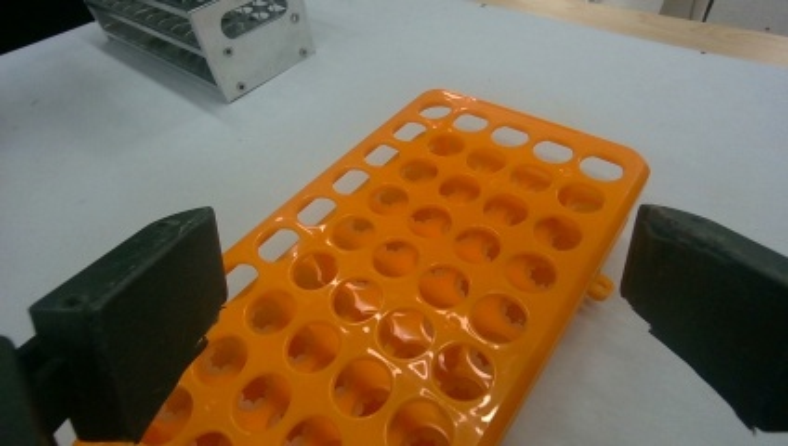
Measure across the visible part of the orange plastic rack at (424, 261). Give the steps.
Actual size ≈ 12.4 cm
Edge pixels: (247, 234), (542, 365)
Size in pixels = √((542 − 247)² + (365 − 234)²) = 323 px
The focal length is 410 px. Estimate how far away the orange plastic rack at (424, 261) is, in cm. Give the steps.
Distance from the camera = focal length × actual size / size in pixels = 410 × 12.4 / 323 = 15.7 cm
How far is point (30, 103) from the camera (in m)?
0.371
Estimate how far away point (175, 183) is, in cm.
27.7
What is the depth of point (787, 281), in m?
0.056
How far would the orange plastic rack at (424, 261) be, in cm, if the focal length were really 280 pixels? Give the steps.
Distance from the camera = focal length × actual size / size in pixels = 280 × 12.4 / 323 = 10.7 cm
